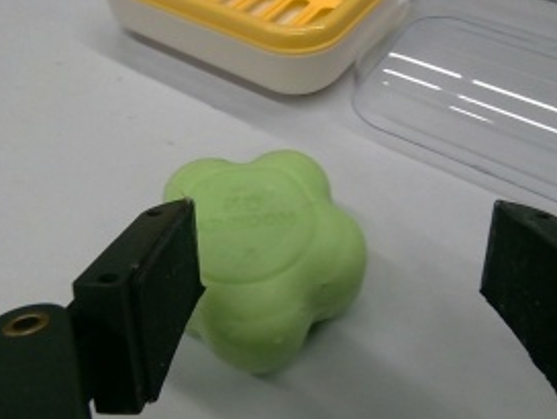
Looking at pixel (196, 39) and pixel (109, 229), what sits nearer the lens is pixel (109, 229).
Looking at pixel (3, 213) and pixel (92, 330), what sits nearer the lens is pixel (92, 330).
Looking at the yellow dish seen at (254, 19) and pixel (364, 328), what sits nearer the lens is pixel (364, 328).
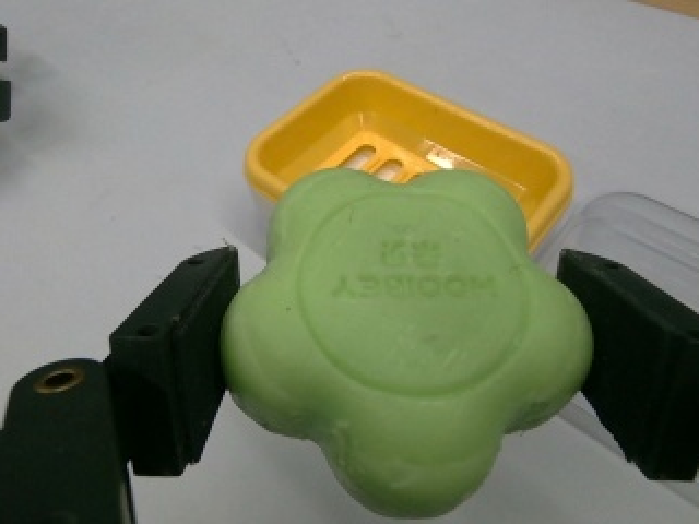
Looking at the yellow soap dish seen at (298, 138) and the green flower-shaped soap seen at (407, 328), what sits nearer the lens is the green flower-shaped soap.
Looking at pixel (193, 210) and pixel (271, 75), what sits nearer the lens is pixel (193, 210).
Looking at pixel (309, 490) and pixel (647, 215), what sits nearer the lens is pixel (309, 490).
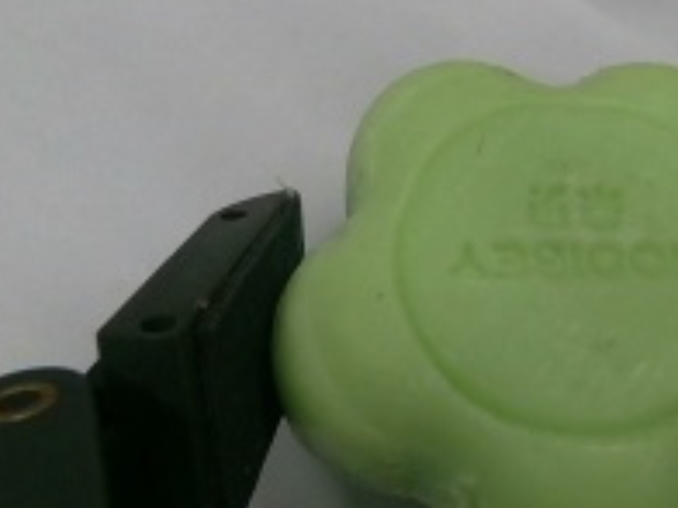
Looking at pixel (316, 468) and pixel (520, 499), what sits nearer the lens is pixel (520, 499).
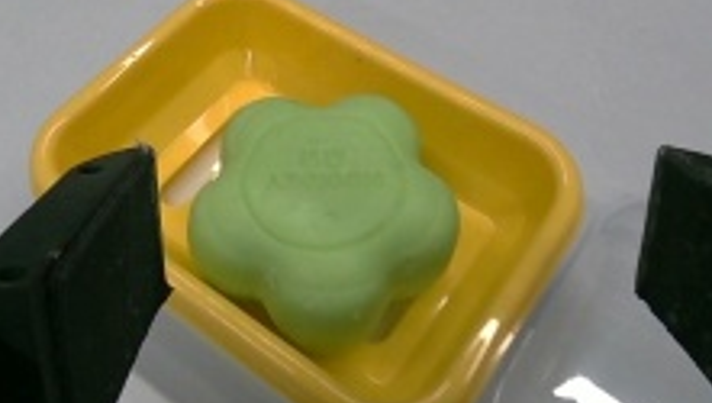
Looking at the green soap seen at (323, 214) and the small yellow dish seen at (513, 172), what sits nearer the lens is the green soap.
